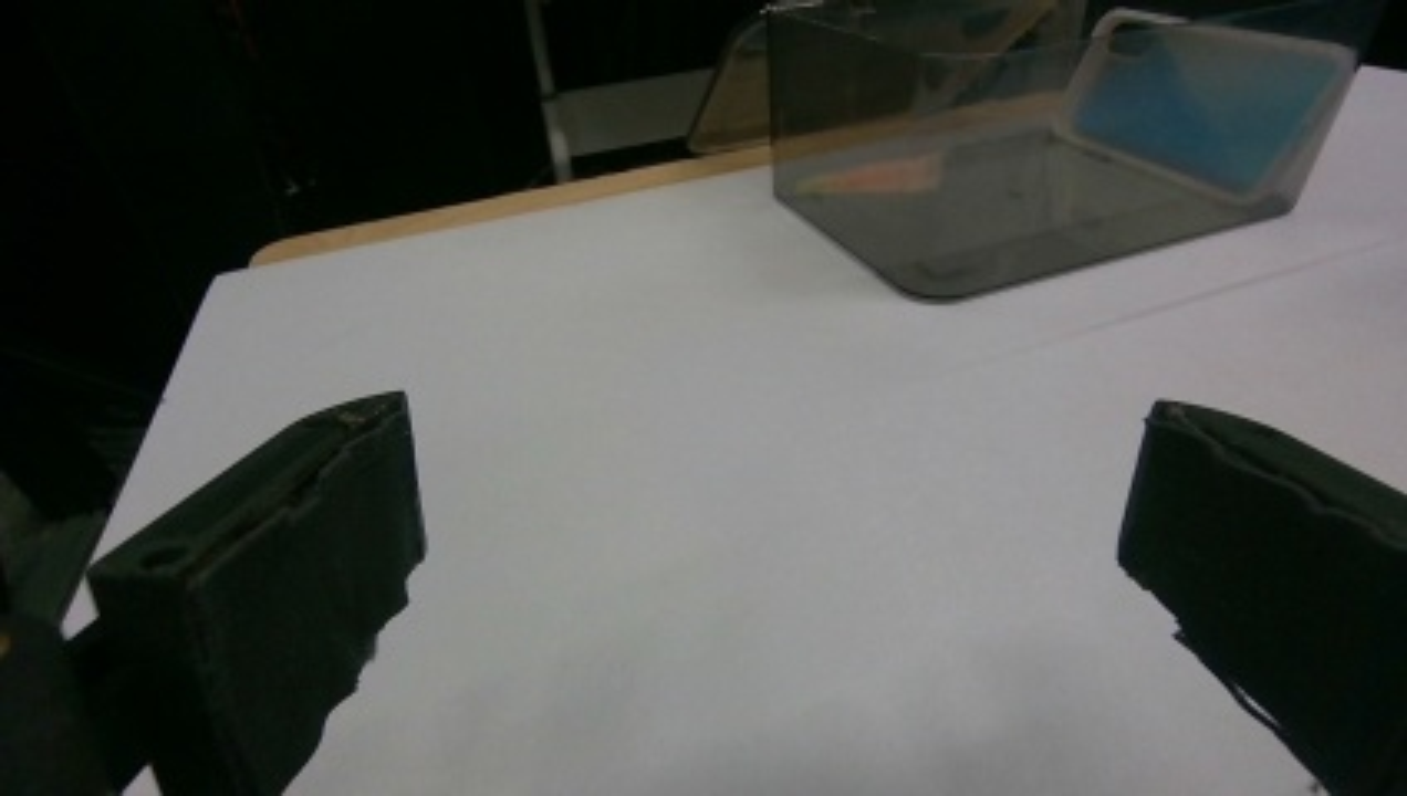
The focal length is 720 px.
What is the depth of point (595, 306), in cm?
33.1
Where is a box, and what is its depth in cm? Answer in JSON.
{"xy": [1017, 140], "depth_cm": 27.3}
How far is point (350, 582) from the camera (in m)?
0.074
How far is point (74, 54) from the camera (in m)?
1.026
